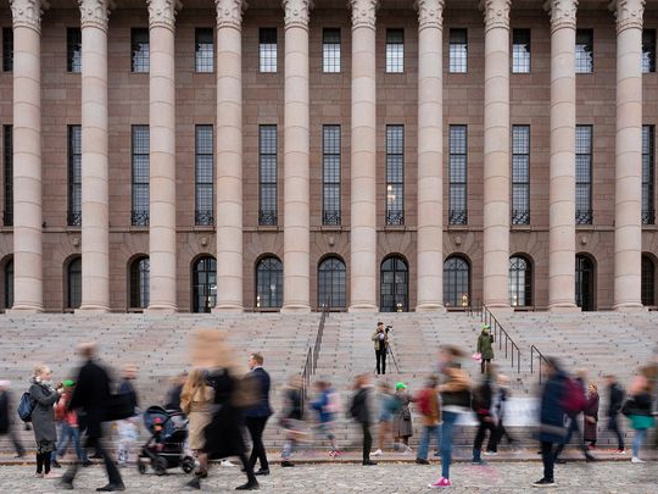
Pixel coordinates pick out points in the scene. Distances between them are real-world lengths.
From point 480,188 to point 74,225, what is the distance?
20253 mm

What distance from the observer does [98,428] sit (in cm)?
1197

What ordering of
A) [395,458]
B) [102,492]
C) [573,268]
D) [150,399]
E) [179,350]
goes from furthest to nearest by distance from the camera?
[573,268] > [179,350] > [150,399] > [395,458] > [102,492]

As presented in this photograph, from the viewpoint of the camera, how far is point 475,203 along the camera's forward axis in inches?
1736

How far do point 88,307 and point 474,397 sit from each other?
27.8m

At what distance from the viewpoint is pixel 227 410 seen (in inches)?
461

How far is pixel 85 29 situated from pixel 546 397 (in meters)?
33.5

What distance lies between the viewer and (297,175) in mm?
39650

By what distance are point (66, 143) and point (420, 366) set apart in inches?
1030

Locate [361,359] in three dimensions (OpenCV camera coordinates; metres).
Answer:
(0.96, 3.33, 26.25)

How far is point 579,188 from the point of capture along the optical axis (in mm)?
43969

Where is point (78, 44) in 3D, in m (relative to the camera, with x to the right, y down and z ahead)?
(-12.53, -10.13, 44.85)

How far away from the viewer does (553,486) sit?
12.7 m

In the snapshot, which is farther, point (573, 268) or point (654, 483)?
point (573, 268)

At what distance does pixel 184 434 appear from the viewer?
47.2 ft

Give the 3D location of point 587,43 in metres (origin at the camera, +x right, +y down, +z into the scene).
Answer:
(13.17, -10.35, 44.51)

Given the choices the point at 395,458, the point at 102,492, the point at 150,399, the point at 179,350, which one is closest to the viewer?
the point at 102,492

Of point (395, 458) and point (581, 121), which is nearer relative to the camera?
point (395, 458)

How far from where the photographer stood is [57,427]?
61.4 feet

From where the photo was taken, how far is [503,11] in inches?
1576

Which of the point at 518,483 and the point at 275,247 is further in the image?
the point at 275,247

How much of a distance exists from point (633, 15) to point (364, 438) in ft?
102

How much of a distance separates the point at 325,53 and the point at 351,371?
24.4 m
